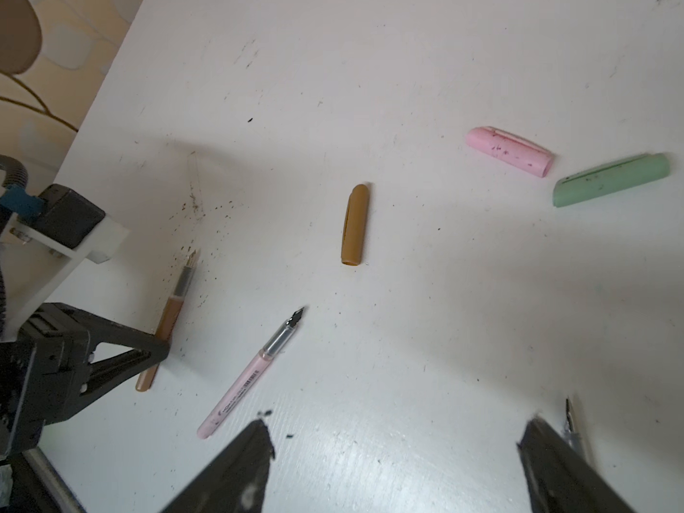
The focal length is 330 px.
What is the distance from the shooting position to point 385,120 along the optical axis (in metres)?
0.264

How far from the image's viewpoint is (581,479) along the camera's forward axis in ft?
0.205

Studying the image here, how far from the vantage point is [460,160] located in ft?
0.724

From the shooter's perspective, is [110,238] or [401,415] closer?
[401,415]

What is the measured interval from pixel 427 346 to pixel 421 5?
0.892 ft

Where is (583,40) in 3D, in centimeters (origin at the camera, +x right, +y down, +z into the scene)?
(16.4, -13.8, 19.4)

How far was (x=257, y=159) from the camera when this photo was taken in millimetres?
333

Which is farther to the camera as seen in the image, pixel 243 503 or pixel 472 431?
pixel 472 431

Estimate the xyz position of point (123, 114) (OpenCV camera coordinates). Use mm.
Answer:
(-291, -183, 500)

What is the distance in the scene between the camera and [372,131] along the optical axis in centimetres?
26.9

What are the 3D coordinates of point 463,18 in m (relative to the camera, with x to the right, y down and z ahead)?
(0.099, -0.182, 0.250)

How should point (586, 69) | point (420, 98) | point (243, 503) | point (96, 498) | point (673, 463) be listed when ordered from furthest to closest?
1. point (96, 498)
2. point (420, 98)
3. point (586, 69)
4. point (673, 463)
5. point (243, 503)

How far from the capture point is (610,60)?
0.182 m

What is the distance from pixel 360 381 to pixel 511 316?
0.349ft

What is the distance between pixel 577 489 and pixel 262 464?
7.8 cm

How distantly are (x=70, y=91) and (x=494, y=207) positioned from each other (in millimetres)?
699

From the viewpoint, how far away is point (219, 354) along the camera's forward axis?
0.294m

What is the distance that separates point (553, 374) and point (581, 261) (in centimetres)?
6.2

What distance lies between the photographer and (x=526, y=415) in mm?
164

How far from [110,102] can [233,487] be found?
60.0 cm

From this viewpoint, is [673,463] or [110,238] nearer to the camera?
[673,463]

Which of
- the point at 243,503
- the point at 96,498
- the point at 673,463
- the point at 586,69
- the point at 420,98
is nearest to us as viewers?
the point at 243,503

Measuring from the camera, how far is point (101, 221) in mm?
259
